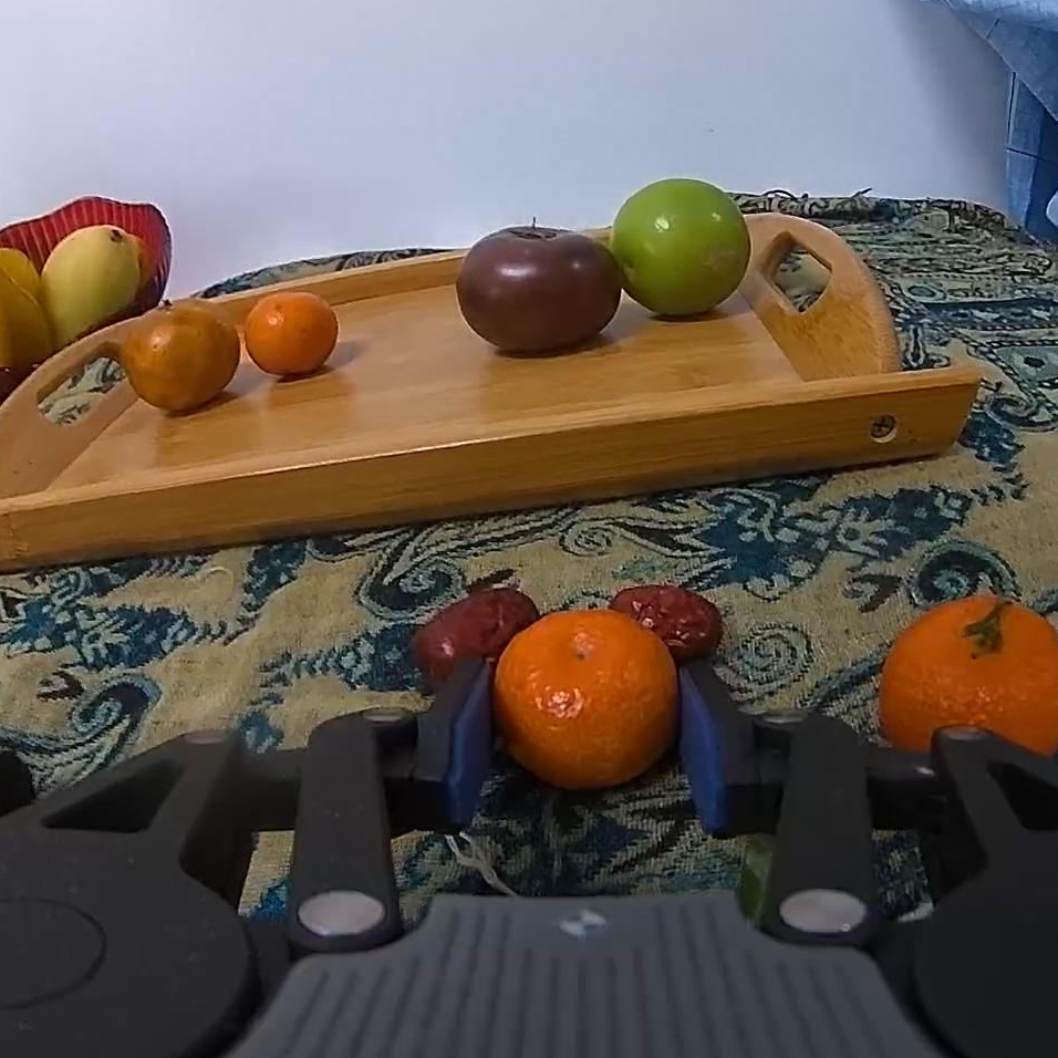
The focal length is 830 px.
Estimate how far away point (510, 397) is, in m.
0.293
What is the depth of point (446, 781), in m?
0.095
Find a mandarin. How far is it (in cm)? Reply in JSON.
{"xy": [588, 697], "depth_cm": 13.0}
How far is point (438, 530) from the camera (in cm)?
23.9
